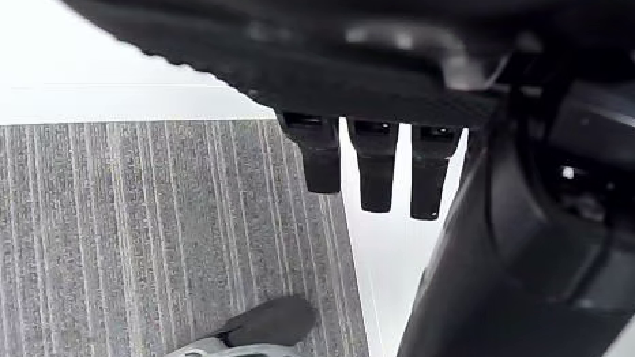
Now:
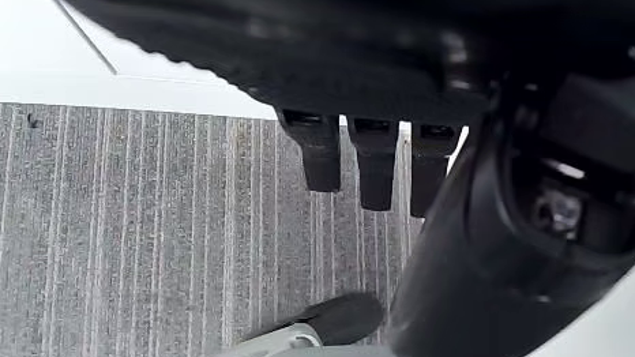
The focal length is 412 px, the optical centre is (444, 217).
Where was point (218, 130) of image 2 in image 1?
[98, 138]
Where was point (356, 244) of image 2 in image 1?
[275, 245]
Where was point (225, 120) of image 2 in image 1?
[105, 126]
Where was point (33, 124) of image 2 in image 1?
out of view
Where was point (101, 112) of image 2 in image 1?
out of view
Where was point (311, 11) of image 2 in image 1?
on the gripper
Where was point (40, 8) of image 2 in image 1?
out of view
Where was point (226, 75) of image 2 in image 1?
on the gripper
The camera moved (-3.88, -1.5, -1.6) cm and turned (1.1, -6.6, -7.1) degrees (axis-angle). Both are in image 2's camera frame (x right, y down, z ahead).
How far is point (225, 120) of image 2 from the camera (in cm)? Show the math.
In image 1: (105, 126)
Lens distortion: small
Without the rotation = (105, 126) rotated by (-1.1, 6.6, 7.1) degrees = (191, 106)
Parallax in x = 191 - 225 = -34 px
Pixels from centre = 191 - 444 = -253 px
Depth = (focal length × move right - pixels from centre × move ahead) / parallax = (412 × (-3.88) - (-253) × (-1.6)) / (-34) = (-1598.56 - 404.8) / (-34) = -2003.36 / (-34) = 58.9 cm
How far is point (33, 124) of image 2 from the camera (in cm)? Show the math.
In image 1: out of view, so can't triangulate
Depth ≈ 52.8 cm
